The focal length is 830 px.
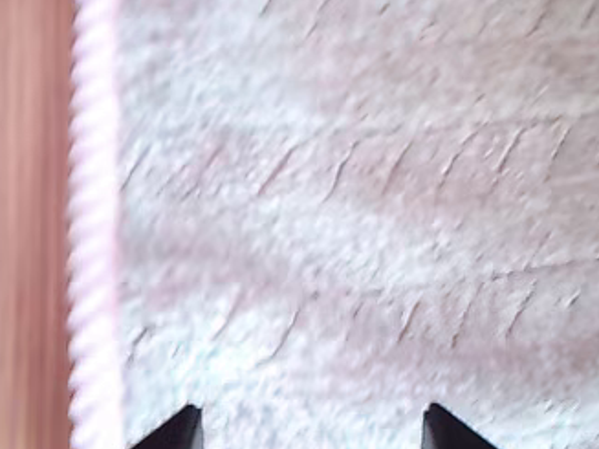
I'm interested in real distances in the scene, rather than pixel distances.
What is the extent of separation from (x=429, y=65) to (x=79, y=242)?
102mm

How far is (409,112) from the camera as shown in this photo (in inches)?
8.54

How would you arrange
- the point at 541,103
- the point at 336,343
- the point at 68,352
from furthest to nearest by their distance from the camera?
the point at 541,103 > the point at 336,343 > the point at 68,352

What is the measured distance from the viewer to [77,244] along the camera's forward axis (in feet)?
0.602

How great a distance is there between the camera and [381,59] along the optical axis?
21.7 centimetres

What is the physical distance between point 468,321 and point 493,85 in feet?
0.214

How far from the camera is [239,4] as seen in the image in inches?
8.15

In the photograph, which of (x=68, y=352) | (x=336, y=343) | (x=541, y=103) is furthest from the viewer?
(x=541, y=103)

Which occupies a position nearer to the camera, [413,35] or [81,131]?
[81,131]

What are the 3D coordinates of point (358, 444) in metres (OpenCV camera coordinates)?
(0.014, 0.053, 0.199)

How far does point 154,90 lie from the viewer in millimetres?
194

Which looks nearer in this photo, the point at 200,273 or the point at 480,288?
the point at 200,273

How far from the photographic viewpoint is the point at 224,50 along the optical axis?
20.3 centimetres

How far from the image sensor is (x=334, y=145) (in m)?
0.208

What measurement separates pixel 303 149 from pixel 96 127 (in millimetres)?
50

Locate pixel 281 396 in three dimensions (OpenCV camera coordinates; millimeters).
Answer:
(-4, 41, 195)

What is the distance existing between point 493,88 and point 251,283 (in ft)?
0.288

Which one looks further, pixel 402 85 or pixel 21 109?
pixel 402 85

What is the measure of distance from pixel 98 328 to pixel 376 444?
0.073m

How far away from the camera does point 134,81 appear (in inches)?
7.58

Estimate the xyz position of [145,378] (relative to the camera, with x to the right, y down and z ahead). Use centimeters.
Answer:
(-3.4, 3.4, 18.4)

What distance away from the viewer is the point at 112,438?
7.06 inches
